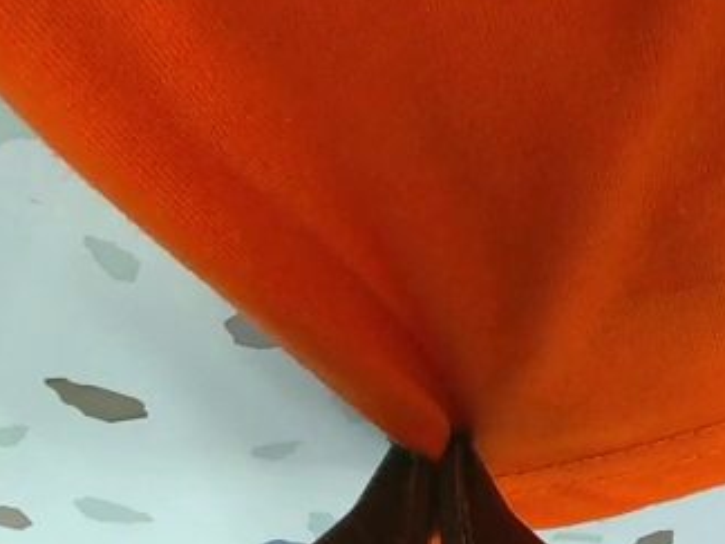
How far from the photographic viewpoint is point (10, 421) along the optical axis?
0.142m

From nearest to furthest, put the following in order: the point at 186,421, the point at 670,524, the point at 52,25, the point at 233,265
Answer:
the point at 52,25 → the point at 233,265 → the point at 186,421 → the point at 670,524

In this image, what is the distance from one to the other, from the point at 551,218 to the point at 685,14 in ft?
0.096

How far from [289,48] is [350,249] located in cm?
2.9

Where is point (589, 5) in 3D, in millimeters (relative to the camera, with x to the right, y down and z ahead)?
(23, -27, 90)

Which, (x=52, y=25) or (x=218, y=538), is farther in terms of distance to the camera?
(x=218, y=538)

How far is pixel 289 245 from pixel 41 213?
30mm

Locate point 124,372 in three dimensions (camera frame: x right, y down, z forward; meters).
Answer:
(-0.035, 0.015, 0.133)

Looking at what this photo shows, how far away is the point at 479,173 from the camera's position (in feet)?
0.347

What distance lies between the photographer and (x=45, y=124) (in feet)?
0.322

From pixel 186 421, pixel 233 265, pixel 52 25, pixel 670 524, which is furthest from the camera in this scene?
pixel 670 524

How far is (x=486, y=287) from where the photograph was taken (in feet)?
0.389

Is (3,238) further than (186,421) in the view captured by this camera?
No

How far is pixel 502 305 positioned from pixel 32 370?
6.9 cm

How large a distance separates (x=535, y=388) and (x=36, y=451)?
83 millimetres

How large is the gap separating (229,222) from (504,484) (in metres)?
0.073

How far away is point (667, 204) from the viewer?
0.351ft

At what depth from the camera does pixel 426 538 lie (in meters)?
0.097

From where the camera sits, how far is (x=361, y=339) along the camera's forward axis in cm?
12.1

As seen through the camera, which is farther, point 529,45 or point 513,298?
point 513,298

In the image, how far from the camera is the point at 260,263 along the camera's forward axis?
0.112 metres

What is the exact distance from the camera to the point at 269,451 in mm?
148

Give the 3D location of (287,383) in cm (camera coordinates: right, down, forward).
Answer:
(-1.1, 1.7, 13.4)
